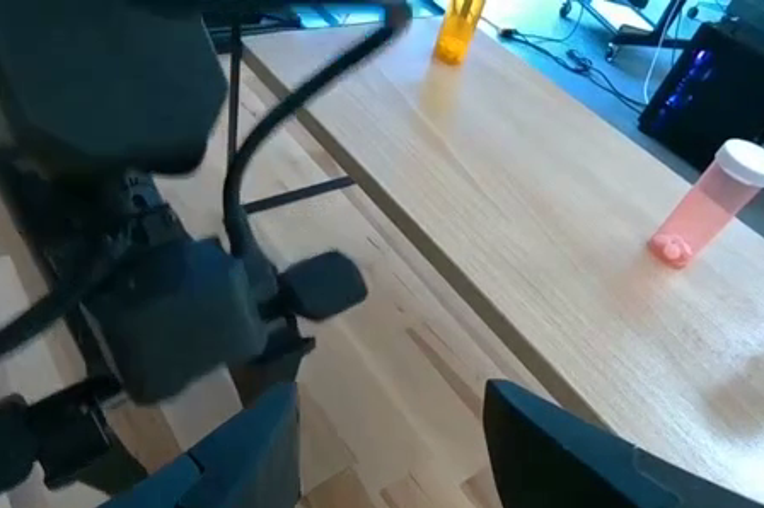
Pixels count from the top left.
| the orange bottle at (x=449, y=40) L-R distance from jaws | 5.7 centimetres right. |
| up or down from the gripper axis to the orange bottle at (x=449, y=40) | Up. |
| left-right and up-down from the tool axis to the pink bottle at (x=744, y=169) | 16.2 centimetres right / 2.8 centimetres up. |
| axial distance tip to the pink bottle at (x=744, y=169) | 15.1 centimetres. |
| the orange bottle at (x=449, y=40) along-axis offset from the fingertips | 32.1 centimetres. |
